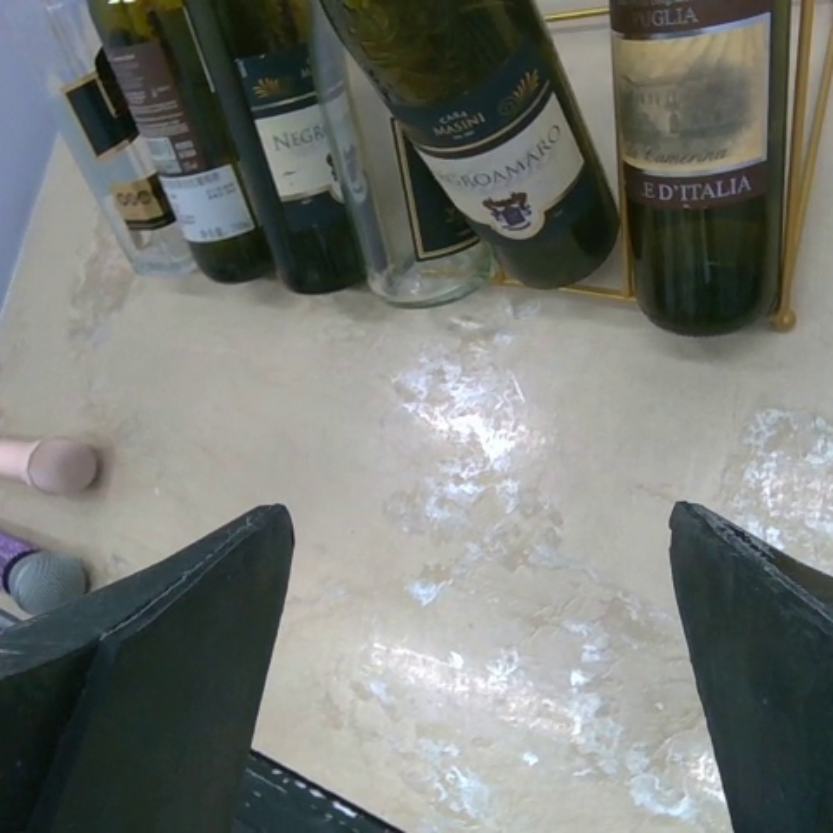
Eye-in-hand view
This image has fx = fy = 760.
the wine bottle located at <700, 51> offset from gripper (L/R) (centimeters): 9.0 to the right
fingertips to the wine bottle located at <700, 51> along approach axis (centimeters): 23.2
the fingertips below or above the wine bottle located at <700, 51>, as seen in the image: below
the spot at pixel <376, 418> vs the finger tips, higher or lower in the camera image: higher
